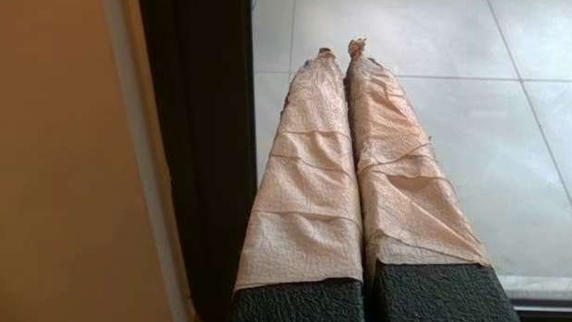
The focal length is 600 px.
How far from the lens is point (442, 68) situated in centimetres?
147.8

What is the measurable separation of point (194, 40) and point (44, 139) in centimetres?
17.9

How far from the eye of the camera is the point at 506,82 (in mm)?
1453

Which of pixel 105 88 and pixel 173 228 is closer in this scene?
pixel 105 88

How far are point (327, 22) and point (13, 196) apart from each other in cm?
111.8

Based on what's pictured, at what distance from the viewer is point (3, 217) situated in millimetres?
659

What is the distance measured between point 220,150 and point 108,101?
199 mm

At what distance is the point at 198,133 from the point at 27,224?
0.21 m

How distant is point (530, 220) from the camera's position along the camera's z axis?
1.22 metres

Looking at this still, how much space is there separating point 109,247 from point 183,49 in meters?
0.25

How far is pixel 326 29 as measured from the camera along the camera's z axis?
1603 mm

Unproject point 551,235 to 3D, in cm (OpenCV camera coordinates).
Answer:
(52.9, 14.7, 121.3)

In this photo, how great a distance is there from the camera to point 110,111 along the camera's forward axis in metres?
0.58

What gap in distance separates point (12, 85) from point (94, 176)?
0.13m

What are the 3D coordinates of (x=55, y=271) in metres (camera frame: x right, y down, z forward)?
(-0.275, 0.130, 0.733)

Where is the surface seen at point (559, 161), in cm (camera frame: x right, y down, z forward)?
(60.3, -0.2, 132.6)

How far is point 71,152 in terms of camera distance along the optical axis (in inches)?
23.89

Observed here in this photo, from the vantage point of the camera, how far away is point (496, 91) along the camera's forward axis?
1.43 metres

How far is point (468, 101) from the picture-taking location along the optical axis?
1.41 metres
